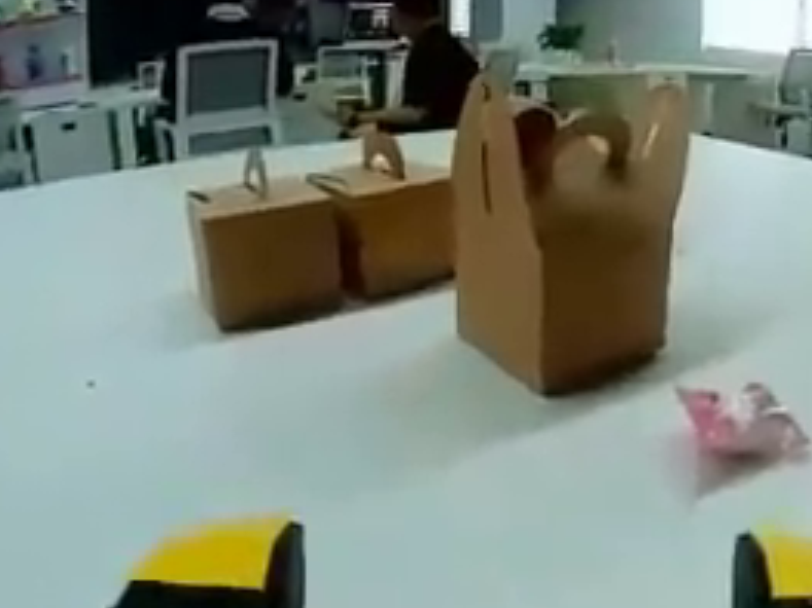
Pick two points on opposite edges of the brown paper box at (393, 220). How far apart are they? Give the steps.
Physical size ~ 12.6 cm
Edge pixels: (366, 138), (416, 287)
Size in the image = sqrt((416 - 366)**2 + (287 - 138)**2) = 157 px
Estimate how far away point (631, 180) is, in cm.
36.4
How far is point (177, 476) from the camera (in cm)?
27.0
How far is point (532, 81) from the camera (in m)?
4.406
